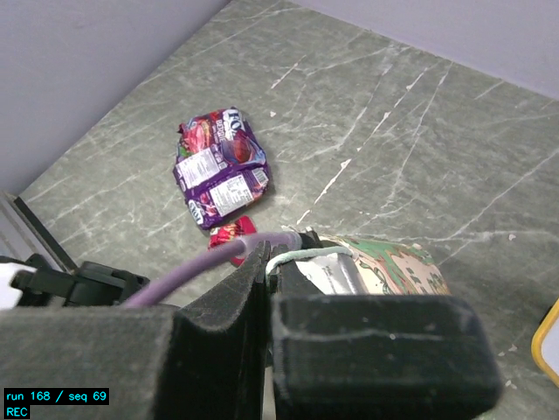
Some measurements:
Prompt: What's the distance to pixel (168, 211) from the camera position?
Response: 60.0 cm

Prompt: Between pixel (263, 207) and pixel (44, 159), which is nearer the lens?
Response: pixel (263, 207)

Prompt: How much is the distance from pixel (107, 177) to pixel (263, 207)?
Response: 32.6 cm

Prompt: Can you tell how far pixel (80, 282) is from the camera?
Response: 22.8 cm

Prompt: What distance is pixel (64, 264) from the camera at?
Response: 59.6 cm

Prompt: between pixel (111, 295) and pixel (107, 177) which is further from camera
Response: pixel (107, 177)

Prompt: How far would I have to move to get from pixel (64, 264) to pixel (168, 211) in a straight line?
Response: 20.5 cm

